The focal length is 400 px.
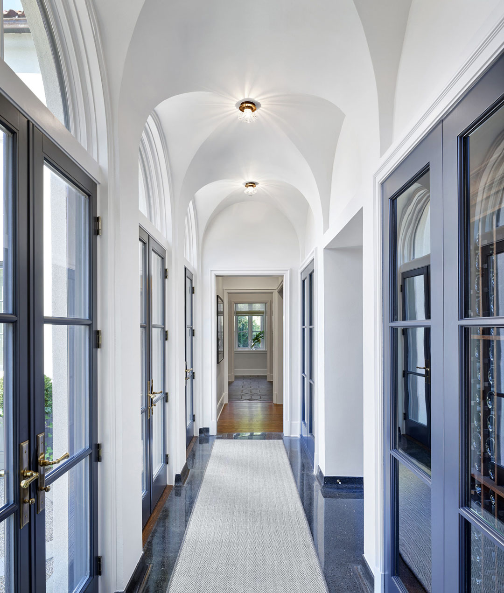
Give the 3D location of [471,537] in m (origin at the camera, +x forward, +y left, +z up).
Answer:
(1.23, -0.67, -0.74)

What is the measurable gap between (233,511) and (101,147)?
2.62 metres

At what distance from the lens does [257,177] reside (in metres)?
4.20

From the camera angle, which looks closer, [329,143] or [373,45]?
[373,45]

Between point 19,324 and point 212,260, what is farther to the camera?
point 212,260

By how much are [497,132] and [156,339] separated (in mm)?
2640

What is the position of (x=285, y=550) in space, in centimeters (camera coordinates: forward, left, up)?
(247, -20, -156)

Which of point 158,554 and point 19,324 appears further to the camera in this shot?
point 158,554

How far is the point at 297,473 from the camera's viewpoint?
12.4 ft

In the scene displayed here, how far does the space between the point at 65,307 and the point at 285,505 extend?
2392mm

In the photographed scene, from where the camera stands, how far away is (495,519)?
3.63 ft

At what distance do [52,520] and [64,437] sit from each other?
29 cm

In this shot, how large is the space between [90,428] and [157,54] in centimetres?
188

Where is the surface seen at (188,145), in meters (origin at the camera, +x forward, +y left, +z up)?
(3.33, 0.52, 1.24)

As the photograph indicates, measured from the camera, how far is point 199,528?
9.00 feet

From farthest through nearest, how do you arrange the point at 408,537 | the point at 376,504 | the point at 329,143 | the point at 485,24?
the point at 329,143, the point at 376,504, the point at 408,537, the point at 485,24

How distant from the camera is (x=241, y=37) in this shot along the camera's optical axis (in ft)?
6.89

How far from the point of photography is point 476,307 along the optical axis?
1.21 m

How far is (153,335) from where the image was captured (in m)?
3.09

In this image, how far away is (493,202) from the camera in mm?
1122

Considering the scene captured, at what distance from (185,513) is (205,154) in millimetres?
2898

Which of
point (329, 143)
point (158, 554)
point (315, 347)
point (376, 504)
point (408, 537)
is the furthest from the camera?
point (315, 347)

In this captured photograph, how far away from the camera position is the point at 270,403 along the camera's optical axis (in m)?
7.27
